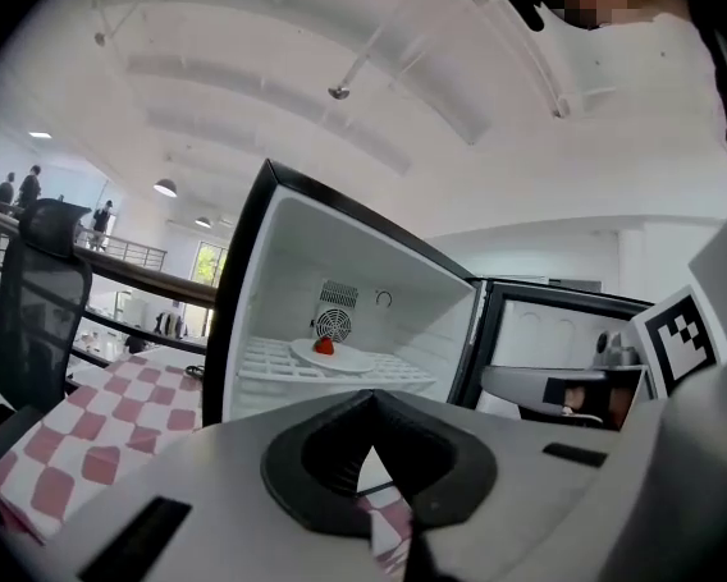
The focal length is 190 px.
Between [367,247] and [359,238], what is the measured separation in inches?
1.03

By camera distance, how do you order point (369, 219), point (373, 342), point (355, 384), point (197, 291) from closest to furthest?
point (369, 219) → point (355, 384) → point (373, 342) → point (197, 291)

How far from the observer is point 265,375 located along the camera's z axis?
205 mm

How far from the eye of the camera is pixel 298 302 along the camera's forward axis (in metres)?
0.39

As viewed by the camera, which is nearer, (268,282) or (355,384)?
(355,384)

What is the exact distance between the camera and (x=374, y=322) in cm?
48.4

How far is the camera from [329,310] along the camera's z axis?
41.6 centimetres

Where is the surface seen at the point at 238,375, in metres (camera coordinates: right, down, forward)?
(-0.141, 0.094, 0.186)

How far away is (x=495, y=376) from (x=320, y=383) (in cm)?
20.7

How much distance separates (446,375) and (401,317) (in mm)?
187

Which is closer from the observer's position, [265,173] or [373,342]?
[265,173]

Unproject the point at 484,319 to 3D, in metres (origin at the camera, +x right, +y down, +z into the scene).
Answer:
(0.221, 0.051, 0.316)

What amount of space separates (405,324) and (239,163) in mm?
2898

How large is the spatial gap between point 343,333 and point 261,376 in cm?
24.5

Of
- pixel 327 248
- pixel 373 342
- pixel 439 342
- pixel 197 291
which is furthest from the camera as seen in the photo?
pixel 197 291

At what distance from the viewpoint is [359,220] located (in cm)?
21.4

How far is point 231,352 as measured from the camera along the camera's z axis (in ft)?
0.52

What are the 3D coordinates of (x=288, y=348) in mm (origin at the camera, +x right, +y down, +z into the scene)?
(-135, 103, 328)

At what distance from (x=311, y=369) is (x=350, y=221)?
0.20 metres

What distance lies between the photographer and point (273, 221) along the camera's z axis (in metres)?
0.19

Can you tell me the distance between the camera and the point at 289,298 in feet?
1.25

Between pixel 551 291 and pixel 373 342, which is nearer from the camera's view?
pixel 551 291

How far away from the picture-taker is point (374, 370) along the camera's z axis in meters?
0.34
